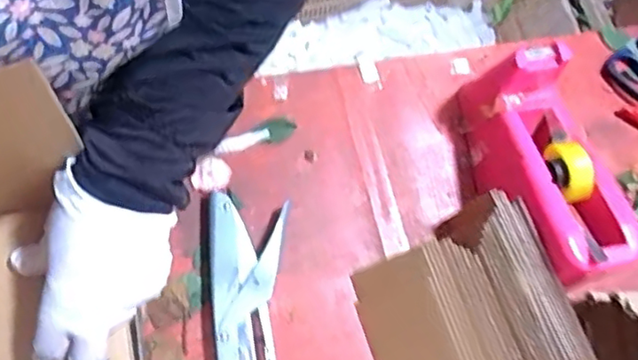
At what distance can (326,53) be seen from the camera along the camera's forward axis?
139.3cm

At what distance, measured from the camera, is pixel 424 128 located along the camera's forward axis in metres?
0.618

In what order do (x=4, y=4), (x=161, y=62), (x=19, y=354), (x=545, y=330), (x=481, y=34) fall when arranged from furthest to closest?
(x=481, y=34) → (x=545, y=330) → (x=19, y=354) → (x=161, y=62) → (x=4, y=4)

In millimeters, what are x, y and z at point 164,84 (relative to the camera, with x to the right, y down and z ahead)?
(-92, -57, 358)

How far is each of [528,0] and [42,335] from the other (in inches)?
50.09

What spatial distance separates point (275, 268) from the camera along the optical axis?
0.525 metres

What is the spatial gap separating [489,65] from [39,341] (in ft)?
1.544

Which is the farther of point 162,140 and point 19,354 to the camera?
point 19,354

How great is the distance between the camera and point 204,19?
360 mm

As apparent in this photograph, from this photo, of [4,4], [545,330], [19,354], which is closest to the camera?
[4,4]

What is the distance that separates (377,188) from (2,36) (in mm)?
388

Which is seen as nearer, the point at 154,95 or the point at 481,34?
the point at 154,95

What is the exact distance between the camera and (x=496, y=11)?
1465 millimetres

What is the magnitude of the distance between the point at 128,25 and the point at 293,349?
33.6 cm

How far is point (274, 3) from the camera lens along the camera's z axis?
1.256ft

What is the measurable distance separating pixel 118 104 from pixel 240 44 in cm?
8.3

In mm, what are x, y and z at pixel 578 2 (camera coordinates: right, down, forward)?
(492, -340, 1220)

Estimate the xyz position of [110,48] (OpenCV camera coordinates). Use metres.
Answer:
(-0.103, -0.064, 0.294)

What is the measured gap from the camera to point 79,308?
37.5cm

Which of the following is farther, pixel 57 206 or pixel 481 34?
pixel 481 34

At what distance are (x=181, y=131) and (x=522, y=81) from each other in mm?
354

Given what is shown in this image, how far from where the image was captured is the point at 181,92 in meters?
0.364

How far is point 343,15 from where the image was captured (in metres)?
1.371
